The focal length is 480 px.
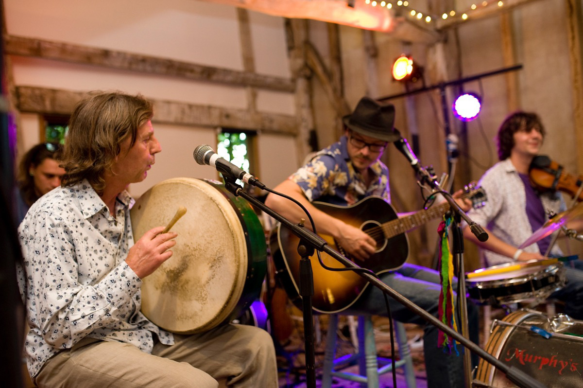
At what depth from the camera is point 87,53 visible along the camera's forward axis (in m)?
4.70

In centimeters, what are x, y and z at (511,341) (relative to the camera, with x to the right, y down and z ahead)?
(85, 57, 185)

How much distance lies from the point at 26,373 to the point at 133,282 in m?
1.34

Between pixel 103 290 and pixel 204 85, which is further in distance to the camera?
pixel 204 85

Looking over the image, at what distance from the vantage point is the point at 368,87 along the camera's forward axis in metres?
6.20

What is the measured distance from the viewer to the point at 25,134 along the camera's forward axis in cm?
440

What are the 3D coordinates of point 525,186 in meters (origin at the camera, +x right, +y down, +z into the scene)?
(1.67, -0.05, 3.40)

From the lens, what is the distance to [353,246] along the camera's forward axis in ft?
8.02

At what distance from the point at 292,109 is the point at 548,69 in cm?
328

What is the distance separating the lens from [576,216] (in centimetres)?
240

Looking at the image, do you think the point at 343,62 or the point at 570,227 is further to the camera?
the point at 343,62

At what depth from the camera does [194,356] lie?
187 cm

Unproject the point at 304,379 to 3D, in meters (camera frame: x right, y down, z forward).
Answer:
(0.09, 1.27, 3.25)

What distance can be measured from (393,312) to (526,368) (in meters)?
0.73

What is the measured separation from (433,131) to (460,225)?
4.03m

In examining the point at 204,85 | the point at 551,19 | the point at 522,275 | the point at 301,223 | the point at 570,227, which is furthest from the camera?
the point at 204,85

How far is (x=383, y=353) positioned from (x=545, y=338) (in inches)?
83.5

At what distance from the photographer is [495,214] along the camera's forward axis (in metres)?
3.38

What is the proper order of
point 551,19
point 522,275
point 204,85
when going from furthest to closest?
point 204,85, point 551,19, point 522,275

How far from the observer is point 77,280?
160cm

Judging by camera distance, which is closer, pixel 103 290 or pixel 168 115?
pixel 103 290

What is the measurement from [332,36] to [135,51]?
2.73 metres

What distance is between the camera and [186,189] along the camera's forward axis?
193 cm
